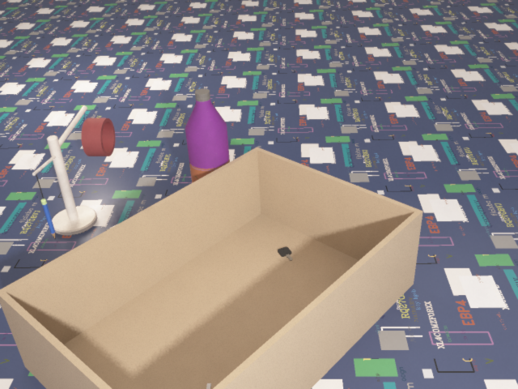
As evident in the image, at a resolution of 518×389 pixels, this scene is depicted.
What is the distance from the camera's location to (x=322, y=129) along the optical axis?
1684mm

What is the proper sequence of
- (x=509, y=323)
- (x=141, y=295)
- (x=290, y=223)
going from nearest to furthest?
(x=509, y=323) → (x=141, y=295) → (x=290, y=223)

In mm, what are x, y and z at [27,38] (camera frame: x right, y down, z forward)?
(-1060, -714, 2609)

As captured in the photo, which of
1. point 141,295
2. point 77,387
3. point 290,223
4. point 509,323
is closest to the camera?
point 77,387

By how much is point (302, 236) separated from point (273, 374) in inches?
18.97

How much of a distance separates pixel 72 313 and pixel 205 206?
1.085 feet

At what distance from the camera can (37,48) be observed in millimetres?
2479

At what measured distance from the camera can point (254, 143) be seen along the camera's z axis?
1.626m

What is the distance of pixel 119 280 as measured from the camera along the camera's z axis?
1.056 meters

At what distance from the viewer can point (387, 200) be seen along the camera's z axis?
104.4 centimetres

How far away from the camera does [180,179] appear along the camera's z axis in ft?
4.847

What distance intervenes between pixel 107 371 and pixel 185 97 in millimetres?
1165

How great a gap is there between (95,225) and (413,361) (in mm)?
766

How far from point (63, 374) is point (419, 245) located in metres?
0.746

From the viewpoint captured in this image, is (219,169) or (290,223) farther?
(290,223)

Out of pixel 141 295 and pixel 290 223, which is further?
pixel 290 223

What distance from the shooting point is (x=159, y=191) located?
1431 mm

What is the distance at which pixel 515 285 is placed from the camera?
3.558 ft

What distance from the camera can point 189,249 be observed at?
117.6 centimetres

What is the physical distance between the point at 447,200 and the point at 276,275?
478 millimetres

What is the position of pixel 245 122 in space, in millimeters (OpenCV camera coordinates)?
(-41, -220, 1746)

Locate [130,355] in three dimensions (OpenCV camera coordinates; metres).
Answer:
(-0.221, 0.276, 0.979)
